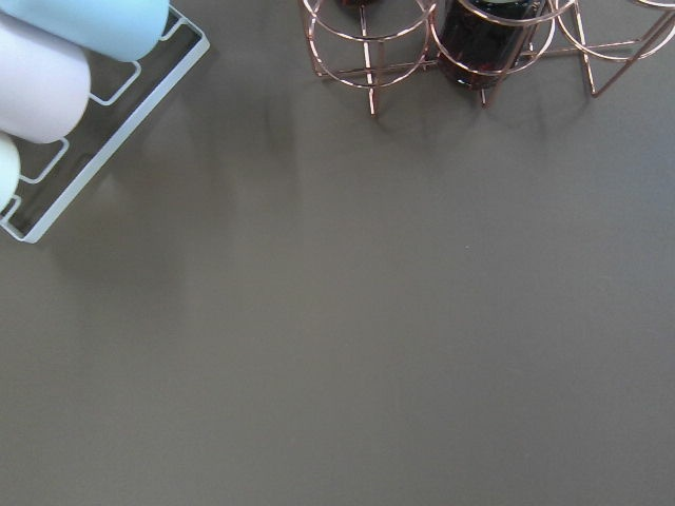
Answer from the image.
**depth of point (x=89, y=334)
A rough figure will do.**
39 cm

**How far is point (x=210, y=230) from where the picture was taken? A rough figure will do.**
39 cm

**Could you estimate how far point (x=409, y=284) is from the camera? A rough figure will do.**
38 cm

